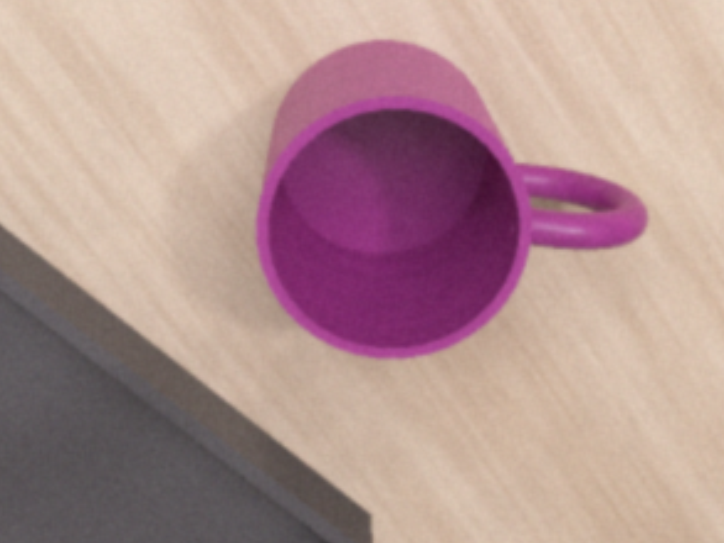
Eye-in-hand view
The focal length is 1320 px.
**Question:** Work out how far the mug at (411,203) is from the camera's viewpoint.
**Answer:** 16.0 inches

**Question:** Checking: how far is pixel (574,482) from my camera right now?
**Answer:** 17.5 inches

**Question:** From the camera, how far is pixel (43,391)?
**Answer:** 16.7 inches

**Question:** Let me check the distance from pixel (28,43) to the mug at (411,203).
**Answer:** 4.9 inches

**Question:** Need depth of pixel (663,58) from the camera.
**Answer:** 15.6 inches

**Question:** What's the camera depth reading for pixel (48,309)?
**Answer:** 15.3 inches

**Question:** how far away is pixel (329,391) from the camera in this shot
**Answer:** 16.9 inches

